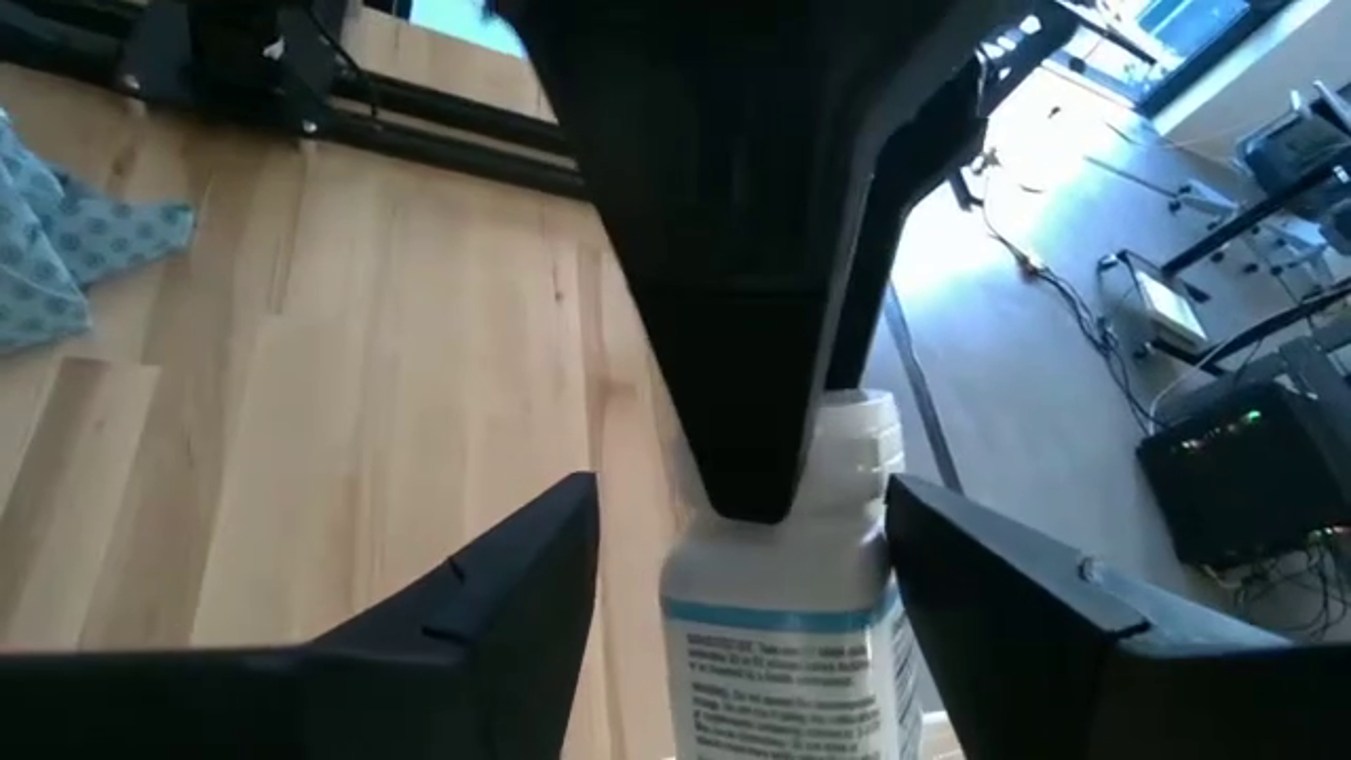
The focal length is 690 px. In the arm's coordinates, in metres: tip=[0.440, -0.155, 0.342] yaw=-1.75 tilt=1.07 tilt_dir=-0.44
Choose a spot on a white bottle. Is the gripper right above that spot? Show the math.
White bottle: pixel (790, 644)
Spot straight below the gripper: (752, 497)
Gap right in the image: about 0.007 m
Gap up in the image: about -0.022 m
Image right, in the arm's axes = (cos(yaw), sin(yaw)) = (cos(-1.75), sin(-1.75)) = (-0.178, -0.984)
Image up, in the arm's axes = (-sin(yaw), cos(yaw)) = (0.984, -0.178)
Move = gap right * image right + gap up * image up = 0.007 * (-0.178, -0.984) + (-0.022) * (0.984, -0.178) = (-0.023, -0.003) m
Target = tip + move = (0.440, -0.155) + (-0.023, -0.003) = (0.417, -0.158) m
Distance to move = sqrt((-0.023)^2 + (-0.003)^2) = 0.023 m
Lined up (within 0.02 m)? 0.023 >= 0.02, so no
